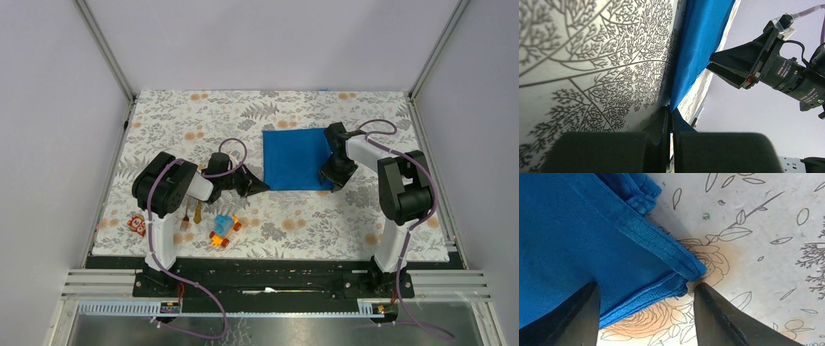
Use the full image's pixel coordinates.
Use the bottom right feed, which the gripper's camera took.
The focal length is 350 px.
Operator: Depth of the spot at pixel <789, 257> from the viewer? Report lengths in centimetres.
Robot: Close to 13.9 cm.
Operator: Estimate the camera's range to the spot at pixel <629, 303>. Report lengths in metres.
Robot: I'd say 0.150 m.
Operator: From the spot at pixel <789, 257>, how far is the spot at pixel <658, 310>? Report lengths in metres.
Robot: I get 0.062 m.
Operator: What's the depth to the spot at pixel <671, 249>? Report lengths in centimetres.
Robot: The spot at pixel <671, 249> sits about 12.9 cm away.
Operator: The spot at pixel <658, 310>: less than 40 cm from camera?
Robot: Yes.
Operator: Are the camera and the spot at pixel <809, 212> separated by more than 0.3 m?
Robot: No.
